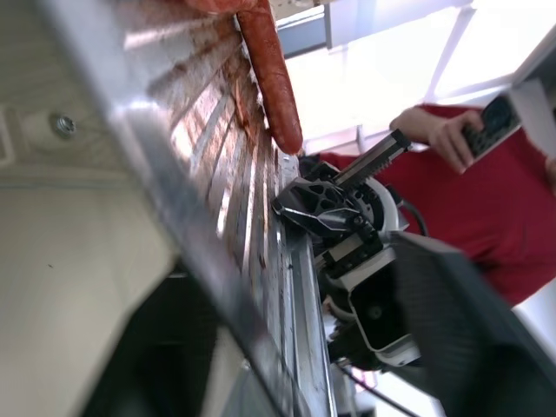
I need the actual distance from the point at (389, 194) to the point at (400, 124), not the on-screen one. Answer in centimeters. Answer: Estimated: 68.0 centimeters.
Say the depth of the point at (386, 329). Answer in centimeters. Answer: The point at (386, 329) sits about 18.9 centimeters away.
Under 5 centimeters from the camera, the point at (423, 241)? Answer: No.
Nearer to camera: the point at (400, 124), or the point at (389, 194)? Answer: That's the point at (389, 194).
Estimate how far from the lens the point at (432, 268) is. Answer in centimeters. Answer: 7.8 centimeters from the camera.
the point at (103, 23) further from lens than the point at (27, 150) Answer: No.
